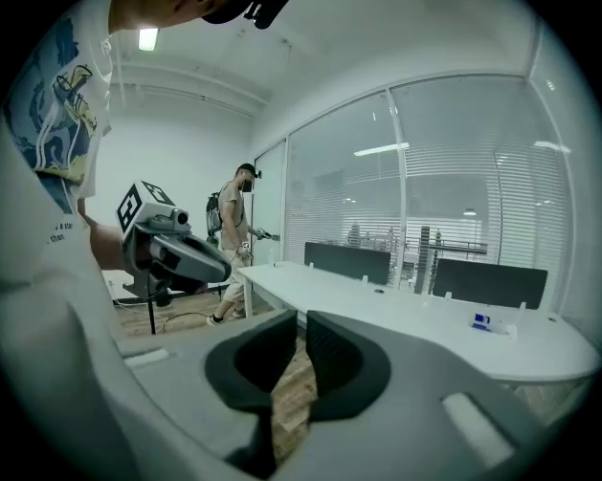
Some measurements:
Prompt: Can you tell how far pixel (173,269) is from the camera? No need to be exact.
Response: 14 centimetres

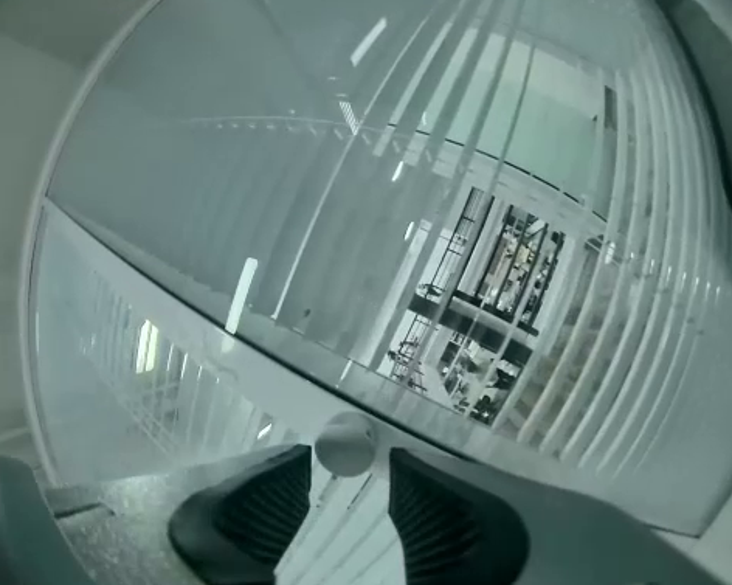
Prompt: Can you tell how far pixel (253,419) is from the camera? No need to be exact.
Response: 16 centimetres

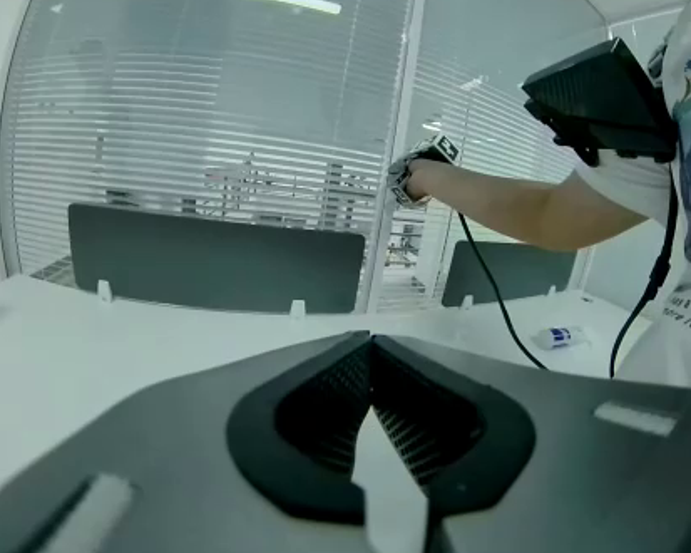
Prompt: Can you tell how far pixel (506,15) is from the camera? No need to be exact.
Response: 47 centimetres

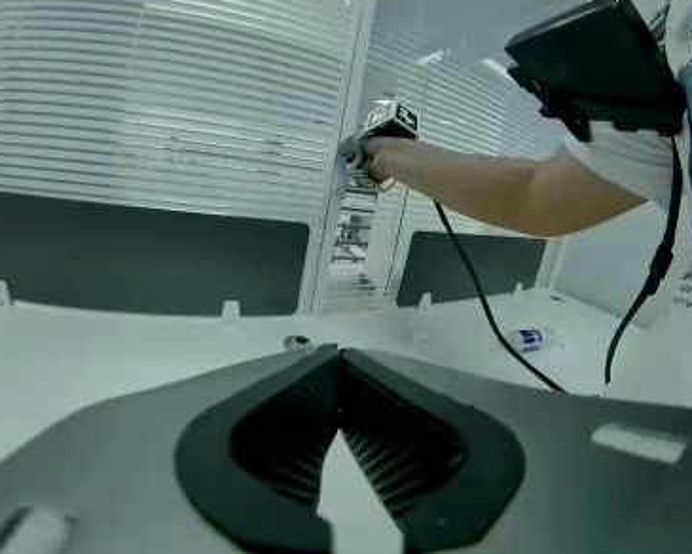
Prompt: Can you tell how far pixel (524,384) is from the camera? No need to be exact.
Response: 60 centimetres

